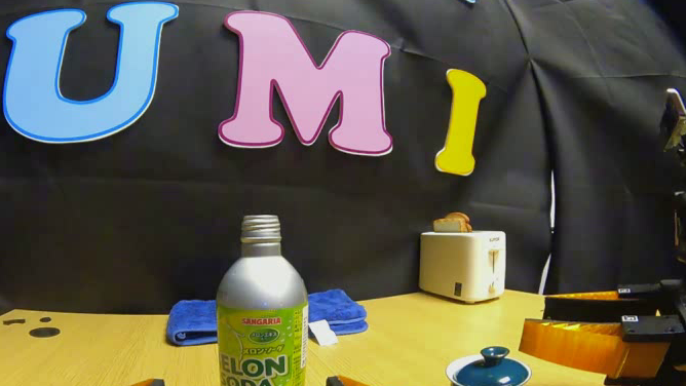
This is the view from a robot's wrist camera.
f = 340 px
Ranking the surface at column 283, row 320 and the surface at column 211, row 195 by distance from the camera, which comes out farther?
The surface at column 211, row 195
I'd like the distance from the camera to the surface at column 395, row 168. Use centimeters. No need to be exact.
69 centimeters
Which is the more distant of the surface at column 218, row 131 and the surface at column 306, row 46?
The surface at column 306, row 46
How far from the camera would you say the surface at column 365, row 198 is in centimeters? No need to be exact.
66 centimeters
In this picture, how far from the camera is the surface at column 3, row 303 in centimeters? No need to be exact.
31 centimeters
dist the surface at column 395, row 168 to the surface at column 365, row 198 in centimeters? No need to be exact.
10 centimeters
